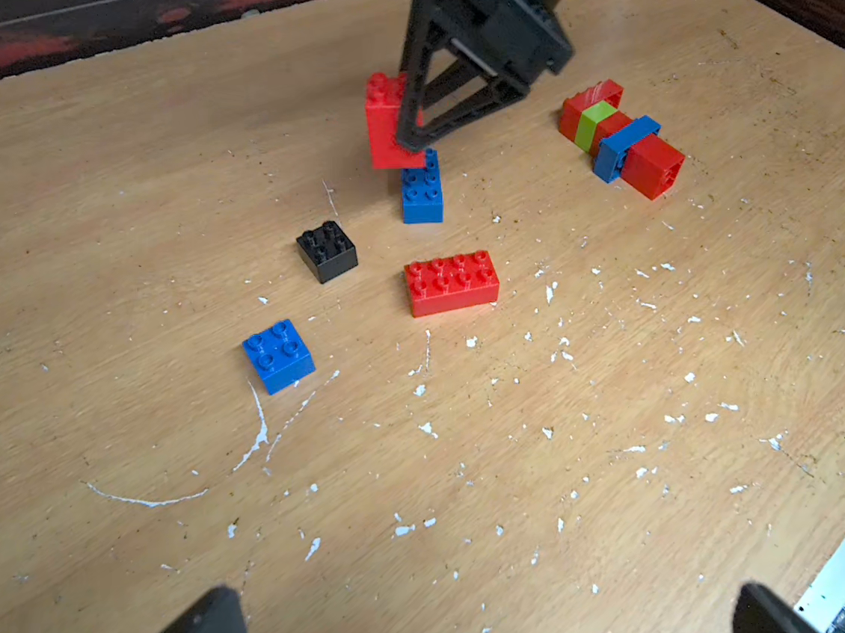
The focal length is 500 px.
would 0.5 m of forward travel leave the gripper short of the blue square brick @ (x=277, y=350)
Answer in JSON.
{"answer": false}
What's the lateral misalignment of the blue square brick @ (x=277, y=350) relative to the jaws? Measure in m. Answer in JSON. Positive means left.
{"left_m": 0.122}
